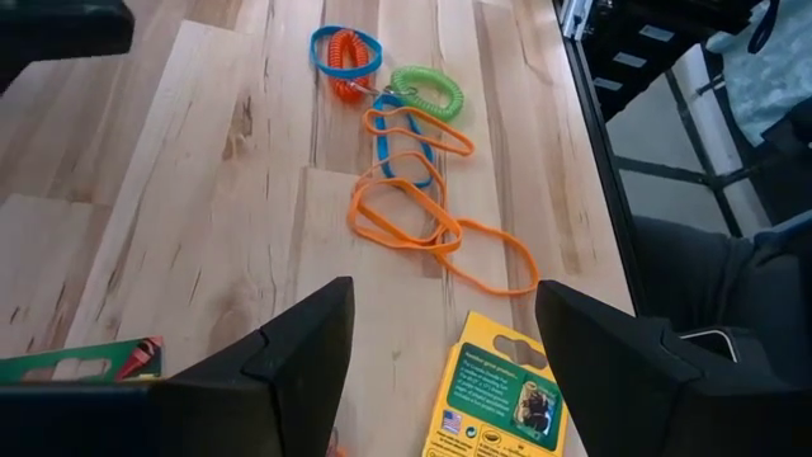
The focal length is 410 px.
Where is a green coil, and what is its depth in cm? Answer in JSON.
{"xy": [410, 75], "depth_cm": 29.9}
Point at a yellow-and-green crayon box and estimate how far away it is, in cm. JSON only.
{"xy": [500, 414], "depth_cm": 20.7}
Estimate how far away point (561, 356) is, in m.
0.092
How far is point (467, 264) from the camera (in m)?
0.252
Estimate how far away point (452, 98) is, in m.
0.303
